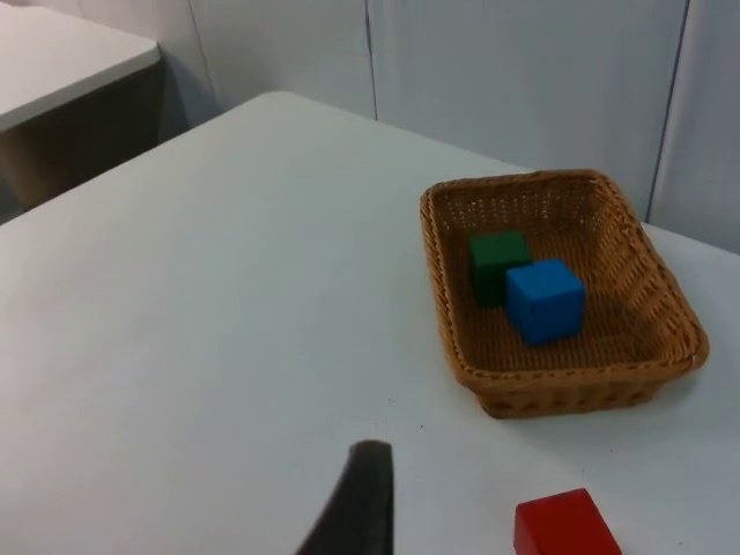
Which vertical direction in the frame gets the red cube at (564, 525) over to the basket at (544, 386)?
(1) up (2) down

1

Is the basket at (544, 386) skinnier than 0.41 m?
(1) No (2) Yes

2

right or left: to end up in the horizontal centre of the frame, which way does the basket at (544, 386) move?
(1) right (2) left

2

